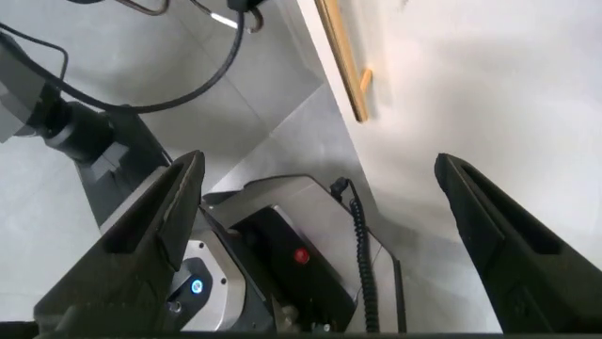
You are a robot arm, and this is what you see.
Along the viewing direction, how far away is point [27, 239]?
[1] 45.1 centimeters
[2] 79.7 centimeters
2
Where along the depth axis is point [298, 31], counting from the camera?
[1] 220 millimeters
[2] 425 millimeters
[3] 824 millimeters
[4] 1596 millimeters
3
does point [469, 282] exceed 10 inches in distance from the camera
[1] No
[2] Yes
2
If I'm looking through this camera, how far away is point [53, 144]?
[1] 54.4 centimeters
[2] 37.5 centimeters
1
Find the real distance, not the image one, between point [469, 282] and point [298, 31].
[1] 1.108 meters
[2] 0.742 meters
2
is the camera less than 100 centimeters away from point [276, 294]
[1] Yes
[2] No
1
